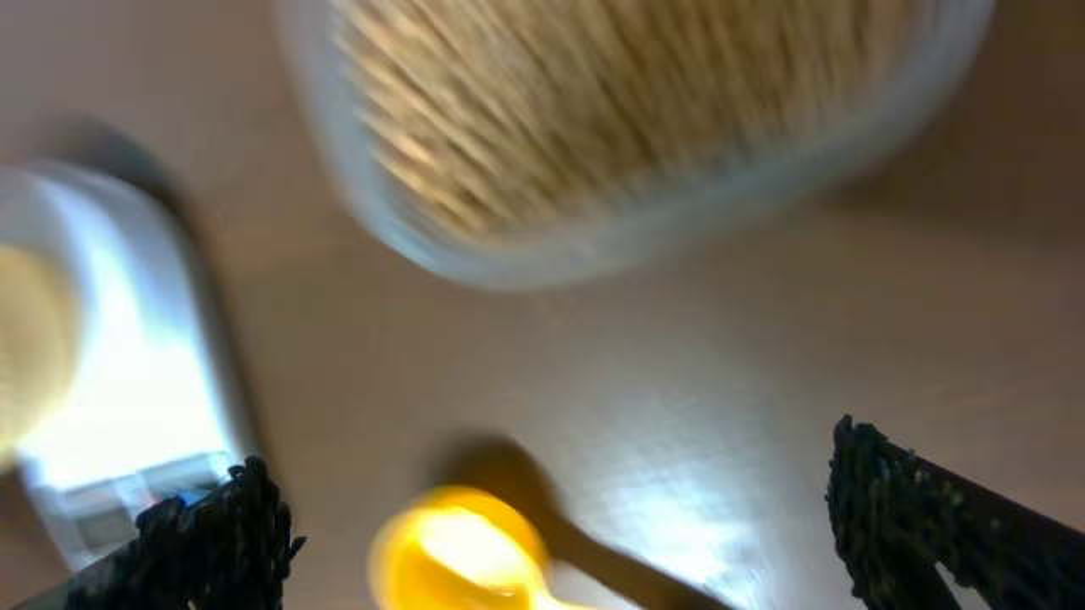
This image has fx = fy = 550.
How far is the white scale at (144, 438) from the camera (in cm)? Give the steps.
Physical span ~ 18.1 cm
Edges: (47, 161), (152, 503)
Span in the image = sqrt((152 - 47)**2 + (503 - 161)**2) = 358 px
Depth = focal length * physical span / span in the image = 550 * 18.1 / 358 = 27.8 cm
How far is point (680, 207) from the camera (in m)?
0.133
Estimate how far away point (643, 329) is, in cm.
20.9
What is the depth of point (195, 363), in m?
0.263
